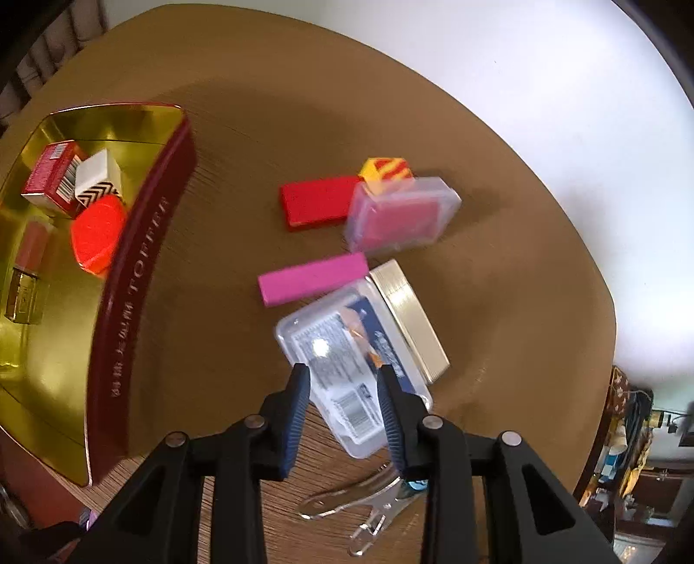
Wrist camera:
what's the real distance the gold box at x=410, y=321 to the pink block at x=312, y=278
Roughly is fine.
64 mm
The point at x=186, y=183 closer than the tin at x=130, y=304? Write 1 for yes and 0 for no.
0
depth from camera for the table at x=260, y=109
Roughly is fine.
182 mm
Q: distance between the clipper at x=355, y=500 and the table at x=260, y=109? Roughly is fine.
322 mm
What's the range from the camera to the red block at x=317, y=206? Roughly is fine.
167 mm
